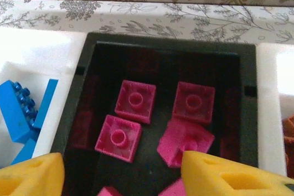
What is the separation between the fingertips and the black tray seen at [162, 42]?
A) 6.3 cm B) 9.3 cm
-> B
